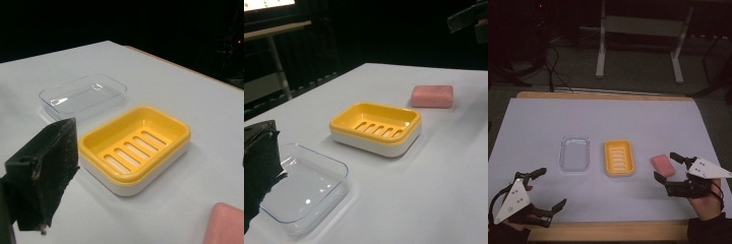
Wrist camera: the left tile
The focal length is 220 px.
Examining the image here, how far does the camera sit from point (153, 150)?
0.955 ft

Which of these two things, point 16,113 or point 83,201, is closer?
point 83,201

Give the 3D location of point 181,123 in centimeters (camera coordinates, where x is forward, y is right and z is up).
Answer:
(29.1, 8.0, -0.2)

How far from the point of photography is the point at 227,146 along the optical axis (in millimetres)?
306

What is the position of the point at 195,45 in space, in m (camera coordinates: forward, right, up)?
(1.703, 0.585, 0.608)

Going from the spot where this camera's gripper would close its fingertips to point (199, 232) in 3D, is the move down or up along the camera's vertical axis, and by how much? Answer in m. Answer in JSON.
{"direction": "down", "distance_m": 0.101}

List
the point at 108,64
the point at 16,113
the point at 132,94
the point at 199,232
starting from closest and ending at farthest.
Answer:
the point at 199,232 → the point at 16,113 → the point at 132,94 → the point at 108,64

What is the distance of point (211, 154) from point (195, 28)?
161.0 centimetres

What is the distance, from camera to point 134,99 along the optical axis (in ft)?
1.36

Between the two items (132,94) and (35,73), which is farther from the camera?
(35,73)

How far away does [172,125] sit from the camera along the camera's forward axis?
0.30 m

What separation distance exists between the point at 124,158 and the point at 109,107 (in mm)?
137

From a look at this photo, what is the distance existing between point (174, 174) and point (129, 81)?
10.30 inches

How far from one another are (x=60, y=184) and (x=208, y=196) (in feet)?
0.69

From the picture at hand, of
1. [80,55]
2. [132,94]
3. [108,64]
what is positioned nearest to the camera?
[132,94]

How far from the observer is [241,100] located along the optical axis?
41.4cm

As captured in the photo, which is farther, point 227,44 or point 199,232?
point 227,44

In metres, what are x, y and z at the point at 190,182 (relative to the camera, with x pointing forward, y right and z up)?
(0.256, 0.082, -0.072)

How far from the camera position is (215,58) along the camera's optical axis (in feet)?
5.56

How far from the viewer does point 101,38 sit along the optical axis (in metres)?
1.20

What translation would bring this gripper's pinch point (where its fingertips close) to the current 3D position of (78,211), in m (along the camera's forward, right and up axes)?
(0.119, -0.061, -0.086)

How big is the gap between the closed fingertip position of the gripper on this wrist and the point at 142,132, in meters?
0.21

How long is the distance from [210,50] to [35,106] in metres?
1.60

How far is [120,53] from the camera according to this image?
2.046 ft

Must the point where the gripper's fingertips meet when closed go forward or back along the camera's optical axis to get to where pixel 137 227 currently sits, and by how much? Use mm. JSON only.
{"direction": "forward", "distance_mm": 104}

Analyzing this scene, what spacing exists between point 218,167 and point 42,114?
28.2 centimetres

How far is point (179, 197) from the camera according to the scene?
0.24 meters
